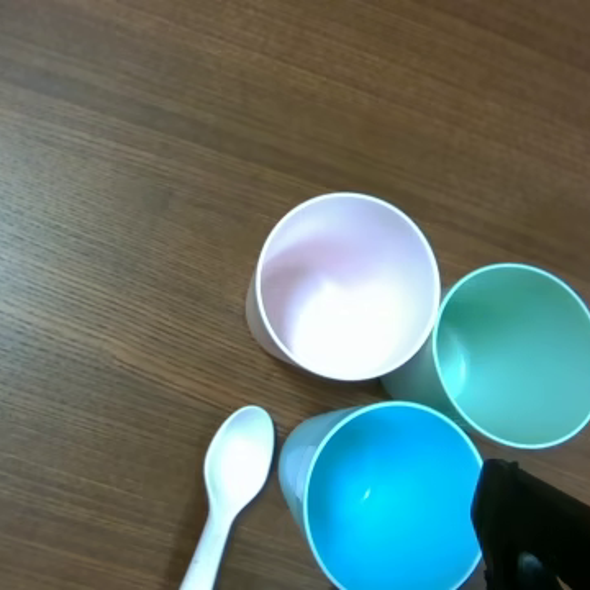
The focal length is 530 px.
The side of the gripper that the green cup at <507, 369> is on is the right.
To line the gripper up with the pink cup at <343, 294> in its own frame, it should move 6.6 cm right and 5.4 cm down.
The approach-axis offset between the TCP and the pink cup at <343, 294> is 18.9 cm.
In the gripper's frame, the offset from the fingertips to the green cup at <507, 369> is 14.3 cm right, 7.7 cm down and 15.1 cm forward.
